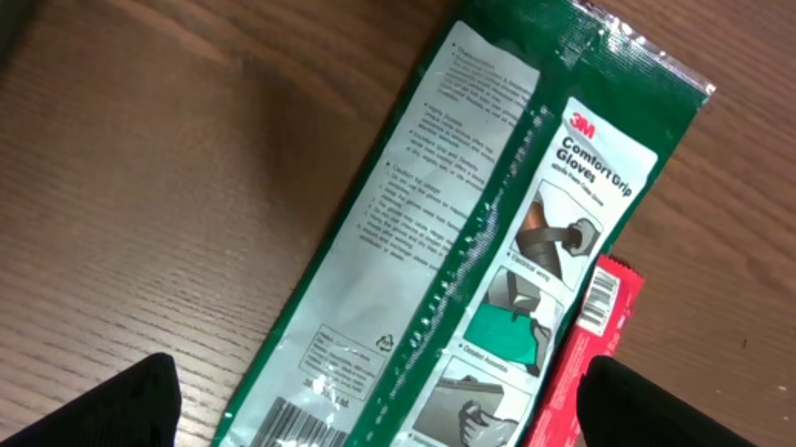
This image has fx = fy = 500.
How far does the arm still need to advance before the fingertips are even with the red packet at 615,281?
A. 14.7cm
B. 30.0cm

A. 14.7cm

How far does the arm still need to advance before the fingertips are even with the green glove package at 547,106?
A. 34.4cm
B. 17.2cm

B. 17.2cm

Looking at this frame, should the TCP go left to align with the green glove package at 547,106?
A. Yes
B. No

B. No

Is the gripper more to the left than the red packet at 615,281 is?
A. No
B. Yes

B. Yes

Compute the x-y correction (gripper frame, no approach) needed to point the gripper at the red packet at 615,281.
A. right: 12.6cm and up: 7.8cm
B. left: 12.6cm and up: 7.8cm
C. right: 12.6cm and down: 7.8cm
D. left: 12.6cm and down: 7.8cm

C. right: 12.6cm and down: 7.8cm

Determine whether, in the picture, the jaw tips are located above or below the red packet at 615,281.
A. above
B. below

B. below

